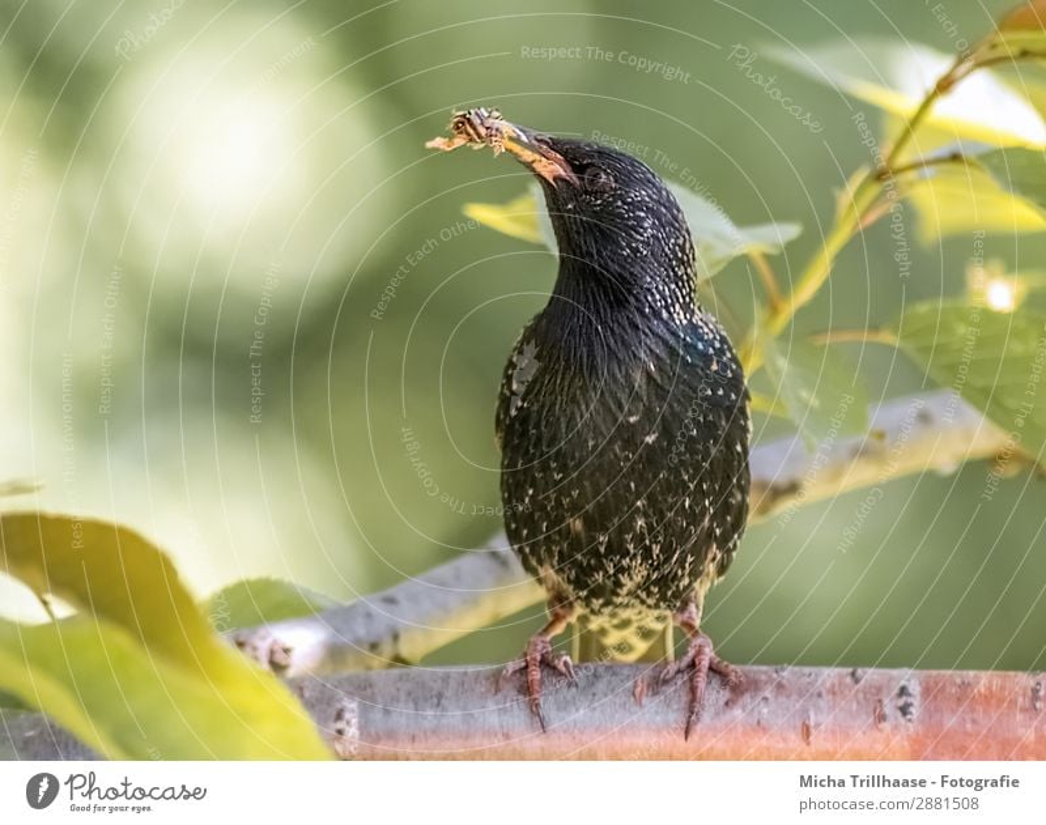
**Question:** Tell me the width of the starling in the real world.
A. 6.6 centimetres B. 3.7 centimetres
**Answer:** A.

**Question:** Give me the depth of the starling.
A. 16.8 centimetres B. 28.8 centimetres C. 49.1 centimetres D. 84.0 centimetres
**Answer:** C.

